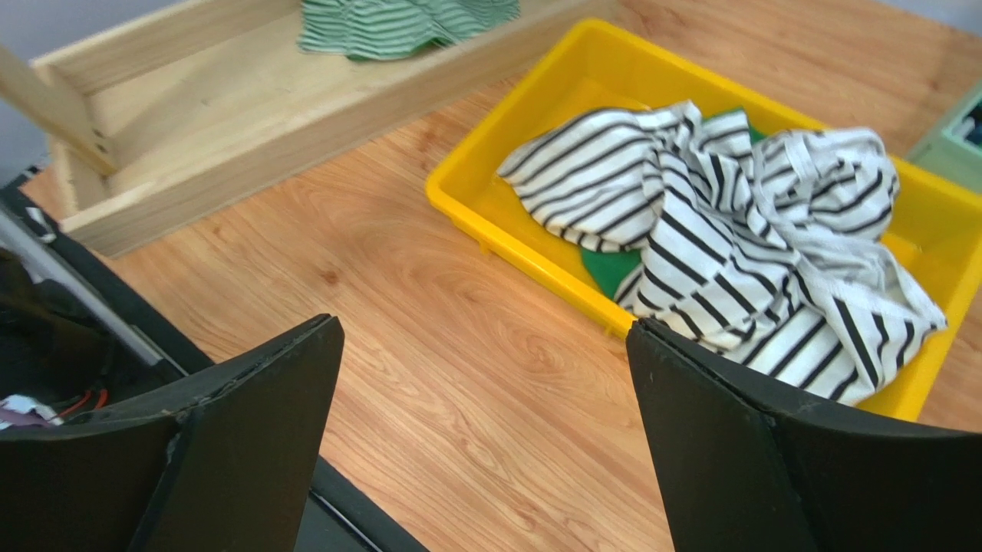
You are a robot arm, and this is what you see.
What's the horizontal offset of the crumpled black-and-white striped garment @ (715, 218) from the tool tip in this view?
0.16 metres right, approximately.
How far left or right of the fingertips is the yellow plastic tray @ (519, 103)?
Best guess: 0.03 metres right.
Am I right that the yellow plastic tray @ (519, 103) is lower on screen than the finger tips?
No.
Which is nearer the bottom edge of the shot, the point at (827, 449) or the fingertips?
The point at (827, 449) is nearer the bottom of the shot than the fingertips.
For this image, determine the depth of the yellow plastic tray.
0.44 metres from the camera.
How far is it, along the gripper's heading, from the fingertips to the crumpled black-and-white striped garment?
0.16 metres more.
